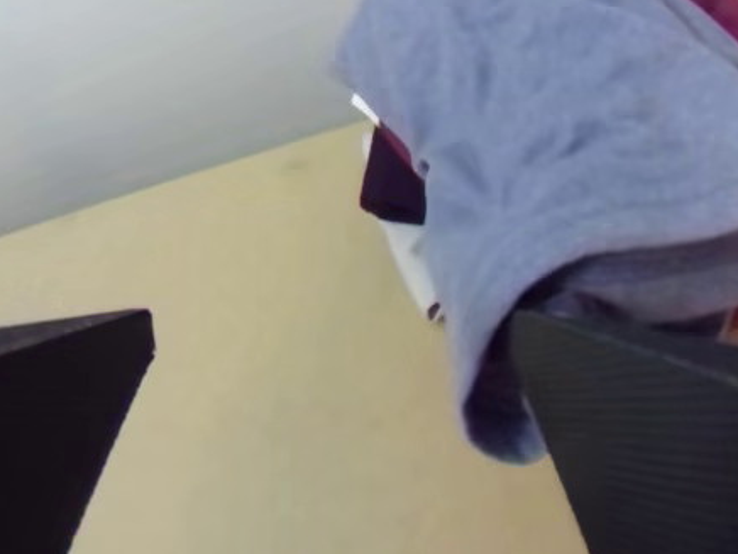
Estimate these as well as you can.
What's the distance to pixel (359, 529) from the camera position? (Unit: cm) About 33.1 centimeters.
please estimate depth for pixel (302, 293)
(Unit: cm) About 45.7 centimeters.
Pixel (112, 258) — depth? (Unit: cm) About 55.6 centimeters.
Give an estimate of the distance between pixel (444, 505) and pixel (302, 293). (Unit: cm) About 20.5 centimeters.
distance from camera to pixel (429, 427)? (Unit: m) About 0.359 meters.
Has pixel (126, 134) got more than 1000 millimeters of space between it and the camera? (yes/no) No.
